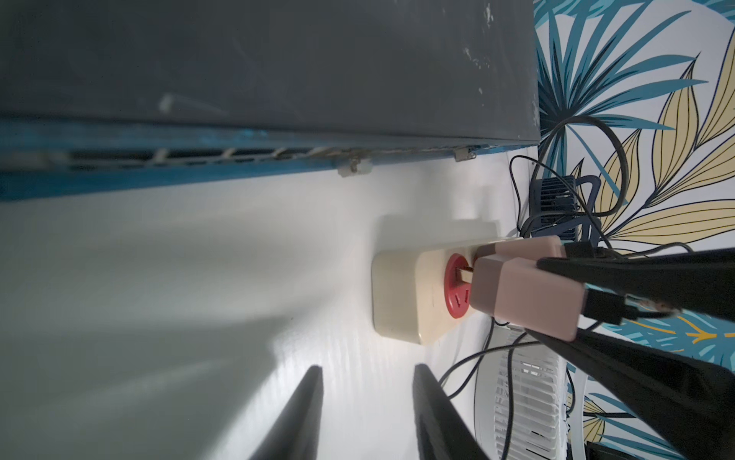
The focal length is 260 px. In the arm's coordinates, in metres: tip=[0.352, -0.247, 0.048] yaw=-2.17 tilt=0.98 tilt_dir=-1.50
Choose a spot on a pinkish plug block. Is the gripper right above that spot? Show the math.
Pinkish plug block: pixel (525, 296)
Spot straight below the gripper: (316, 353)
Gap right in the picture ≈ 0.065 m
Gap up in the picture ≈ 0.024 m
Picture right, in the arm's axes = (cos(yaw), sin(yaw)) = (cos(-2.17), sin(-2.17)) = (-0.564, -0.826)
Picture up, in the arm's axes = (-sin(yaw), cos(yaw)) = (0.826, -0.564)
Move = gap right × picture right + gap up × picture up = 0.065 × (-0.564, -0.826) + 0.024 × (0.826, -0.564) = (-0.017, -0.067) m
Target = tip + move = (0.352, -0.247) + (-0.017, -0.067) = (0.335, -0.314) m
Distance to move = √((-0.017)² + (-0.067)²) = 0.069 m
Lined up (within 0.02 m)? 0.069 ≥ 0.02, so no
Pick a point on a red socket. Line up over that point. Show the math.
Red socket: pixel (454, 292)
Spot straight below the gripper: (316, 353)
Gap right in the picture ≈ 0.076 m
Gap up in the picture ≈ 0.019 m
Picture right, in the arm's axes = (cos(yaw), sin(yaw)) = (cos(-2.17), sin(-2.17)) = (-0.564, -0.826)
Picture up, in the arm's axes = (-sin(yaw), cos(yaw)) = (0.826, -0.564)
Move = gap right × picture right + gap up × picture up = 0.076 × (-0.564, -0.826) + 0.019 × (0.826, -0.564) = (-0.027, -0.073) m
Target = tip + move = (0.352, -0.247) + (-0.027, -0.073) = (0.325, -0.320) m
Distance to move = √((-0.027)² + (-0.073)²) = 0.078 m
Lined up already (within 0.02 m)? 0.078 ≥ 0.02, so no
